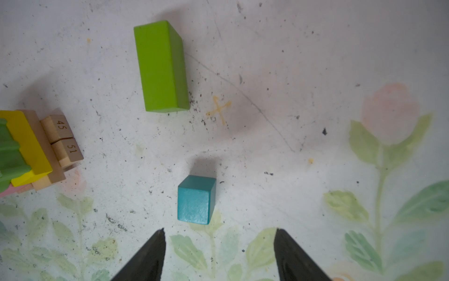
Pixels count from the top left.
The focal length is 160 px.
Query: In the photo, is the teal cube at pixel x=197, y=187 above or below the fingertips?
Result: above
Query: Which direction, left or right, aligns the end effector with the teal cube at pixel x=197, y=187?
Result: left
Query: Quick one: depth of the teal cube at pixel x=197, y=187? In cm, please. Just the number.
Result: 13.6
